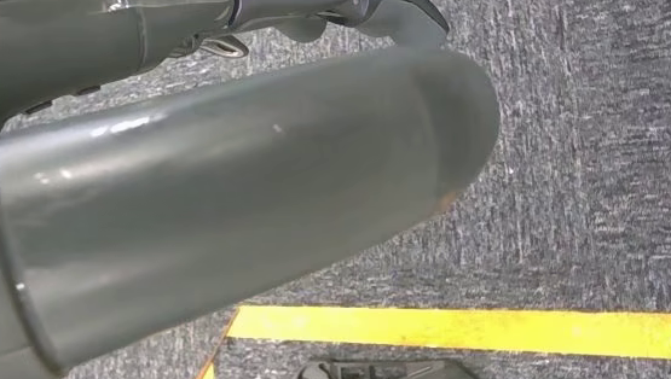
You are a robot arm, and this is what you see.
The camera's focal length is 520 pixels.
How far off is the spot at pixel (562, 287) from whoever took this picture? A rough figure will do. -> About 59 cm from the camera.
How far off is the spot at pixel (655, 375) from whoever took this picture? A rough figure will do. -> About 55 cm from the camera.
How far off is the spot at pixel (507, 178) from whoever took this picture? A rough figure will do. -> About 62 cm from the camera.
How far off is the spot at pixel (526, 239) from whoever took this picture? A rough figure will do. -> About 61 cm from the camera.
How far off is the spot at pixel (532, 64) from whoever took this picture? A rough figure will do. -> About 63 cm from the camera.
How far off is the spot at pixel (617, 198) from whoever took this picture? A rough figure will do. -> About 58 cm from the camera.
